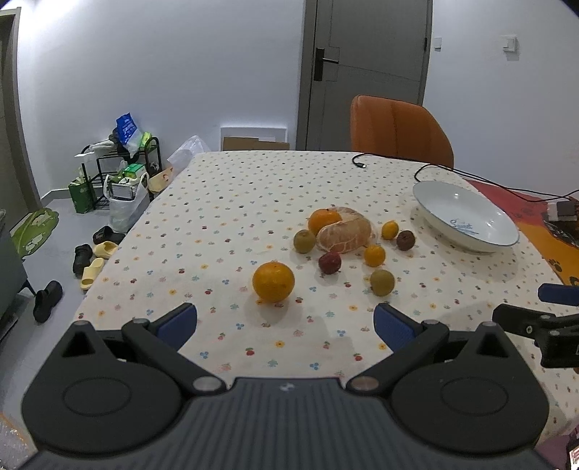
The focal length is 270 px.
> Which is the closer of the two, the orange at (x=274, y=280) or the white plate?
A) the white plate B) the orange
B) the orange
